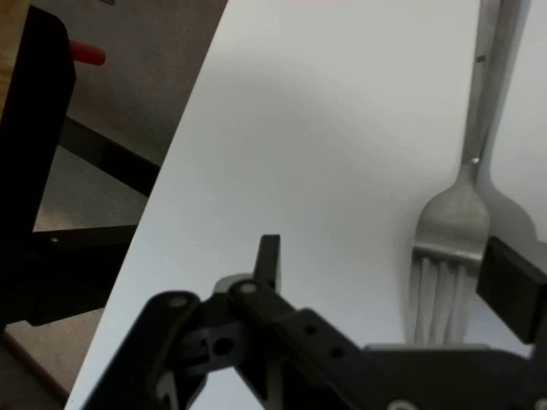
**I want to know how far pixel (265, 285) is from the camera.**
12.2cm.

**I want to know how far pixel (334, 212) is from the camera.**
18.4cm.

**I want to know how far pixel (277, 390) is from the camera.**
10.1cm.

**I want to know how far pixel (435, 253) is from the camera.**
15.7cm.

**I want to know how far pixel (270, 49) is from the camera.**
19.5cm.

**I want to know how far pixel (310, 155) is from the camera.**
18.8cm.

